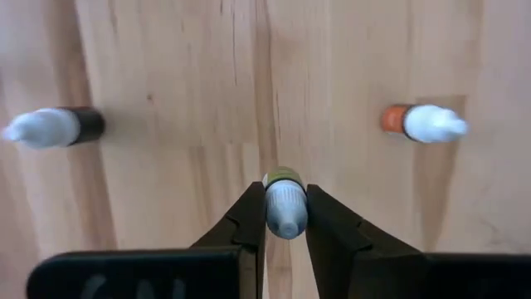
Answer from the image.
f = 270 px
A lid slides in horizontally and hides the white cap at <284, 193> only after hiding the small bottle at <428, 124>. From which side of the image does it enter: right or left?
right
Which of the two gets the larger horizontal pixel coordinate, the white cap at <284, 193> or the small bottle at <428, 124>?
the small bottle
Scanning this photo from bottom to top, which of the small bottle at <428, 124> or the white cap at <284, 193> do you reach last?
the small bottle
